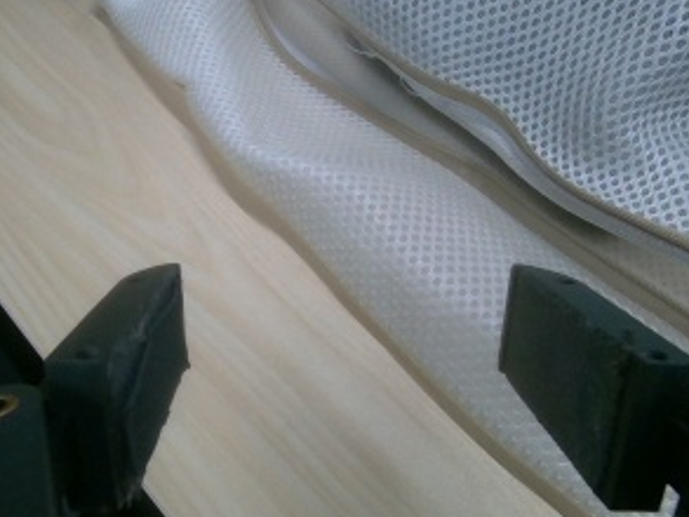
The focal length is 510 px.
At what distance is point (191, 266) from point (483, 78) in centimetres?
13.0

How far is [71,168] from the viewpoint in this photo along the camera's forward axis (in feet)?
0.651

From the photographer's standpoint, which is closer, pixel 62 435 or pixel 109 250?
pixel 62 435

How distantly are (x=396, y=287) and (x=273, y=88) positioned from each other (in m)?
0.106

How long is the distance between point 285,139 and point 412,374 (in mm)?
103

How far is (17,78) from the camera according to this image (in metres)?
0.218

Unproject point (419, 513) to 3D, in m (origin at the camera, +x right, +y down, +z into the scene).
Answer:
(0.022, 0.076, 0.154)

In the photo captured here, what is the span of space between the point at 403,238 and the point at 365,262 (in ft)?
0.050

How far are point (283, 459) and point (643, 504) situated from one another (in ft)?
0.346

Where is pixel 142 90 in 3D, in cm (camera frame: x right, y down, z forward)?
(-9.0, -7.5, 22.1)

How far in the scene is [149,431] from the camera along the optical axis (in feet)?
0.241

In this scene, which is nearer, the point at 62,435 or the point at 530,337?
the point at 62,435

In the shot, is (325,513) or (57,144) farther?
(57,144)

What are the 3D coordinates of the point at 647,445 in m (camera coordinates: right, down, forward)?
(0.041, 0.025, 0.073)

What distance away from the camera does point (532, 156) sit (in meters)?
0.195

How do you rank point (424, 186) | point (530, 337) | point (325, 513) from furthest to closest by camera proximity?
point (424, 186) → point (325, 513) → point (530, 337)

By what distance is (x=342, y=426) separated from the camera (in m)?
0.163

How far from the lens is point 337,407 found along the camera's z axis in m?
0.165

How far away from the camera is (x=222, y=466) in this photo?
15.4 centimetres

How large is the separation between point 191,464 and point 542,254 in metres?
0.140

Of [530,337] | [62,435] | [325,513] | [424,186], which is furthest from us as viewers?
[424,186]

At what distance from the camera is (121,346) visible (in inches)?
2.59

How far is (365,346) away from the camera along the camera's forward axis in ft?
0.577
